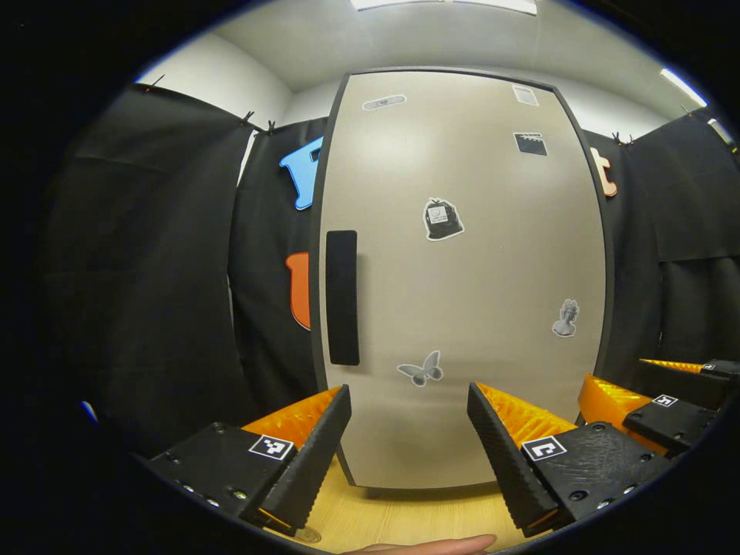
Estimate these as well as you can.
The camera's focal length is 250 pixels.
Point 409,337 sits 26 centimetres from the camera.
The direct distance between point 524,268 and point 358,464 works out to 40 centimetres.
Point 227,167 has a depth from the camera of 81 centimetres.
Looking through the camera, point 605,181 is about 52 centimetres away.
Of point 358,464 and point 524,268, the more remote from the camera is point 358,464.
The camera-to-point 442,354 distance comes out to 25 centimetres.
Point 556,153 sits 20 centimetres from the camera.
